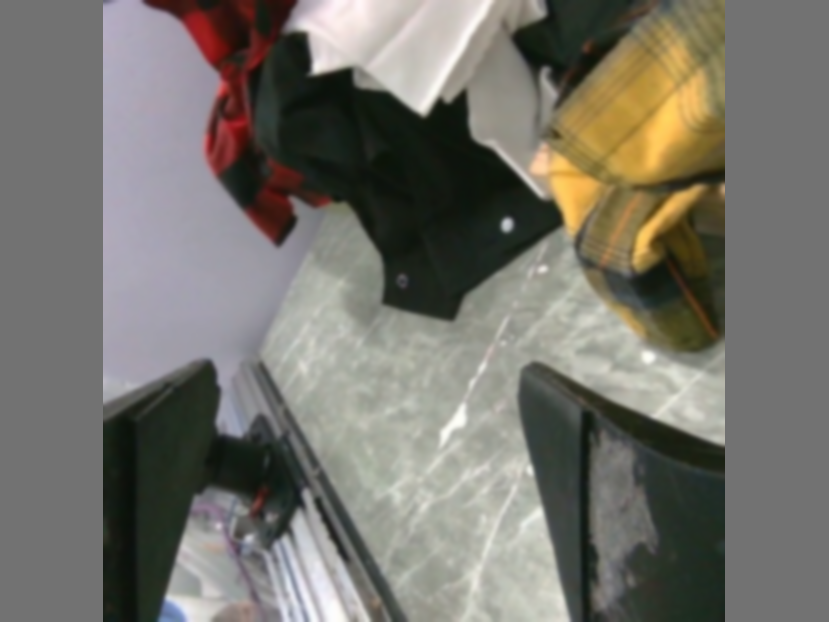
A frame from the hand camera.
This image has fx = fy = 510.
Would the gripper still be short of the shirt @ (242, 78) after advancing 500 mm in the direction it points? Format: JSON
{"estimate": false}
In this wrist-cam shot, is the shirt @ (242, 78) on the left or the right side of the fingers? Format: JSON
{"estimate": "left"}
